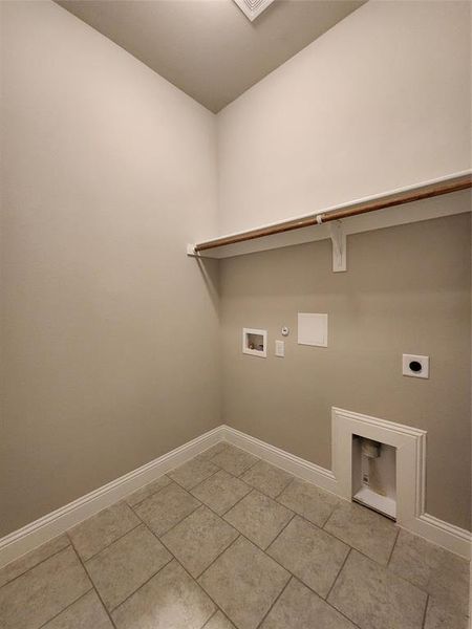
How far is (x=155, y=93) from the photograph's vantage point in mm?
1775

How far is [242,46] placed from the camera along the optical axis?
5.26 feet

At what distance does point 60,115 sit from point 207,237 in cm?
110

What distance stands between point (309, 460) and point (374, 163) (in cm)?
184

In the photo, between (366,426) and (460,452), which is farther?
(366,426)

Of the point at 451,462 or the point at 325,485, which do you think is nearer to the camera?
the point at 451,462

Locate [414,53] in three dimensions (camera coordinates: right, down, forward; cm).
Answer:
(87, -126, 124)

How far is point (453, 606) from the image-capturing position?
38.7 inches

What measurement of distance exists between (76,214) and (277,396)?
1.72m

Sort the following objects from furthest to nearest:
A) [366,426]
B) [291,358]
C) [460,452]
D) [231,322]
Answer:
[231,322]
[291,358]
[366,426]
[460,452]

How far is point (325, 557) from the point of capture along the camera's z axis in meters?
1.19

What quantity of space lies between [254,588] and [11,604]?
0.98 metres

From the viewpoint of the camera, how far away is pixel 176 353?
1.91 m

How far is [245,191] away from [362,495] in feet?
7.15

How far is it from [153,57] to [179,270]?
1.37 m

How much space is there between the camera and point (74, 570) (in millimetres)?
1156

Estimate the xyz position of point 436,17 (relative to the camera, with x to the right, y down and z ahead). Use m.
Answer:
(0.93, -1.38, 1.19)

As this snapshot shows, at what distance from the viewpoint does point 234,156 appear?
6.72 ft

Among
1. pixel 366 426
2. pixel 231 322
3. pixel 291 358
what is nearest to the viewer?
pixel 366 426

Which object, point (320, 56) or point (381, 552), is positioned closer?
point (381, 552)

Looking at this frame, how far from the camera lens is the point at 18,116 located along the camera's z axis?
4.02ft

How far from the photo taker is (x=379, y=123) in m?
1.35

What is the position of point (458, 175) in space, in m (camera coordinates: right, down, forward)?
(0.86, -0.54, 0.99)
